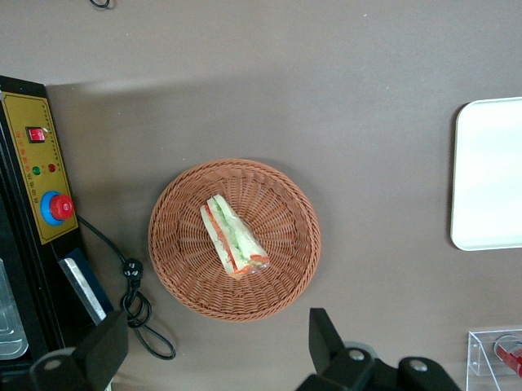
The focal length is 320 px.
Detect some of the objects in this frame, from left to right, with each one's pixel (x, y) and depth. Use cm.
round wicker basket: [184, 259], 59.2 cm
wrapped sandwich: [240, 253], 47.8 cm
clear plastic container: [486, 371], 63.7 cm
white tray: [487, 208], 56.7 cm

